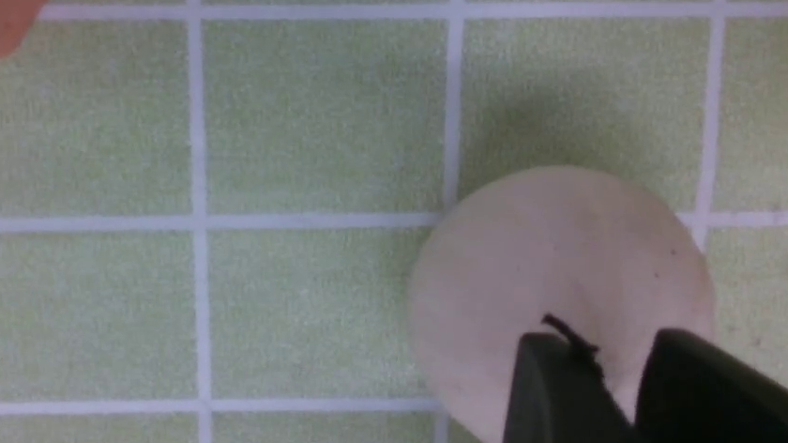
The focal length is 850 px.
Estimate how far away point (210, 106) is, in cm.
15.5
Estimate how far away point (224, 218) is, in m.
0.16
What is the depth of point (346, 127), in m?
0.16
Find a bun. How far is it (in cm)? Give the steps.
Location: (556, 258)
Edges: (410, 332), (707, 266)
Apparent span = √((707 - 410)² + (332 - 266)²) = 304 px
Physical span ≈ 4.7 cm
Distance from the camera = focal length · physical span / apparent span = 850 · 4.7 / 304 = 13.1 cm
